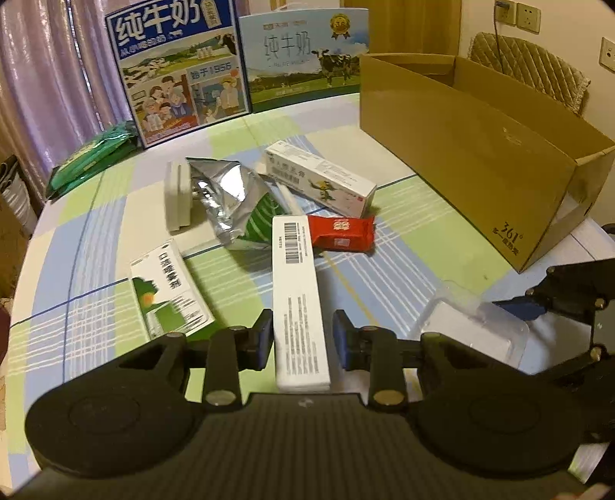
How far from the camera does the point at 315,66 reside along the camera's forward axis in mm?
490

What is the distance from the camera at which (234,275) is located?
25.6 cm

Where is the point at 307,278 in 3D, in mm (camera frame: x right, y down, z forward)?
(1, 17, 151)

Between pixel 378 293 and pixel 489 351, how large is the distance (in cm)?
10.7

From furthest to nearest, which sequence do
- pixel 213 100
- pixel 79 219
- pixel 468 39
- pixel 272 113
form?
pixel 468 39 > pixel 272 113 > pixel 213 100 > pixel 79 219

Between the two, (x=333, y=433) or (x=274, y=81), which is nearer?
(x=333, y=433)

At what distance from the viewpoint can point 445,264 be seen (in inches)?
9.68

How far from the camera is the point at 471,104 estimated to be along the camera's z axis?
0.210 metres

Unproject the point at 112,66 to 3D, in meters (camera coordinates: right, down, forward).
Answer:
(-0.875, -0.816, 0.885)

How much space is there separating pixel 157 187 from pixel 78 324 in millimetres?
221

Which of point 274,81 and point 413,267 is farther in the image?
point 274,81

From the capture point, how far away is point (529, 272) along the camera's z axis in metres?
0.225

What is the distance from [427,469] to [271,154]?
30.4 centimetres

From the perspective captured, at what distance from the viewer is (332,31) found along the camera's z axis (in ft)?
1.464

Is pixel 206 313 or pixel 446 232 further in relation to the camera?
pixel 446 232

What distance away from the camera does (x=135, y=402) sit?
5.2cm

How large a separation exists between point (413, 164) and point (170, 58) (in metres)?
0.425

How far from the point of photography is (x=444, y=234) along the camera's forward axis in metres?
0.271

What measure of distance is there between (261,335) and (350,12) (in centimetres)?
60.1

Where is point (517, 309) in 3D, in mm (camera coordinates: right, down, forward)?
(151, 45, 161)

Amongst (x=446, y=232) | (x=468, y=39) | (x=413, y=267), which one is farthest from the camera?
(x=468, y=39)

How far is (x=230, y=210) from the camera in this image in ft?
0.869

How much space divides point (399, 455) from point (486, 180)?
0.267 metres
